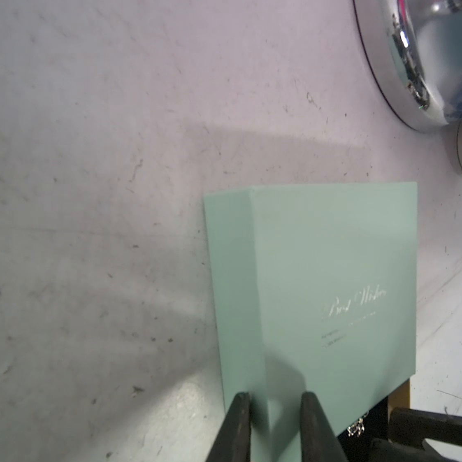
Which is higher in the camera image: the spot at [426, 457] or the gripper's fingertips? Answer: In the camera image, the gripper's fingertips appear higher than the spot at [426, 457].
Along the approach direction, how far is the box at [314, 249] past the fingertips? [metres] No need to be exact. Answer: Approx. 0.02 metres.
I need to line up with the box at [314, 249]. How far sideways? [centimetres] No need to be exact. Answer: 2 centimetres to the right to line up with the box at [314, 249].
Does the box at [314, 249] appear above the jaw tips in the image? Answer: Yes.
